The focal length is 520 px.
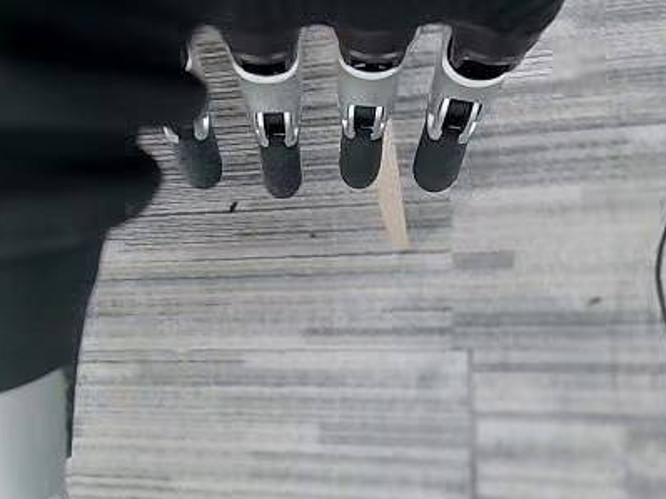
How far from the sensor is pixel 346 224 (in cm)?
65.0

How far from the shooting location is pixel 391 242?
63.8 cm

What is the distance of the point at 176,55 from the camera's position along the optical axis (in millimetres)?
69

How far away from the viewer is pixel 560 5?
4.33 inches

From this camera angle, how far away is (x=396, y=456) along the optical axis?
0.581 m

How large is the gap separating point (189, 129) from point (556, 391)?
0.538 m

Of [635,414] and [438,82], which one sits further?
[635,414]

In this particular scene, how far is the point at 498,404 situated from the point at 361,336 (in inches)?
6.36

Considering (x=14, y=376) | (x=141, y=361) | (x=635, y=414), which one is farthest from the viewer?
(x=141, y=361)

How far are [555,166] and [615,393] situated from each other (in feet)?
0.825

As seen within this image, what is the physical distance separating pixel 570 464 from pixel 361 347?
0.241 meters

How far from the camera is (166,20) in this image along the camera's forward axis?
6.3cm

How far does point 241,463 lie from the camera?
596 millimetres

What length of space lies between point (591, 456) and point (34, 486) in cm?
60.7

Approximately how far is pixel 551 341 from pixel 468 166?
0.216 metres

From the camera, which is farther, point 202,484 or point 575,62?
point 575,62

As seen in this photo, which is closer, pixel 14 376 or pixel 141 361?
pixel 14 376

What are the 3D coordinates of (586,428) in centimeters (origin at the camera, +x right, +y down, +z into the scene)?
(25.9, 18.6, 57.1)

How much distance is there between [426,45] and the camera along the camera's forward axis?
0.692 m

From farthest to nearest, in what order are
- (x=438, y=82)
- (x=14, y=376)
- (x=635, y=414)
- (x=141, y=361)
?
(x=141, y=361) > (x=635, y=414) > (x=438, y=82) > (x=14, y=376)

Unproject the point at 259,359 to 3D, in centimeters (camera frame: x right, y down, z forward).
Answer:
(-8.9, 13.4, 62.3)

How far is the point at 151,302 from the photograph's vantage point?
25.76 inches

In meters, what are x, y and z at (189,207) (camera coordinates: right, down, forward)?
(-0.188, -0.055, 0.679)
